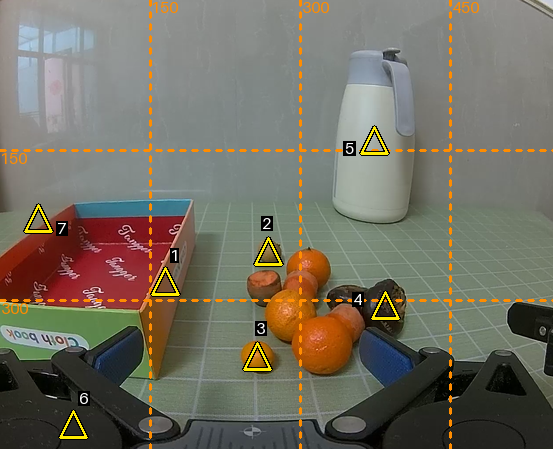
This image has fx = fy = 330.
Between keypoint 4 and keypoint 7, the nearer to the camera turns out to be keypoint 4.
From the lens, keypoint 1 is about 23.8 cm away.
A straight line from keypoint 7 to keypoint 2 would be 46.1 cm long.
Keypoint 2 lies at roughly 36.3 cm from the camera.
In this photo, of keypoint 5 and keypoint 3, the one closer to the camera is keypoint 3.
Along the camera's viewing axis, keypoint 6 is 4.9 cm out.
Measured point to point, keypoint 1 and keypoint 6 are 19.3 cm apart.
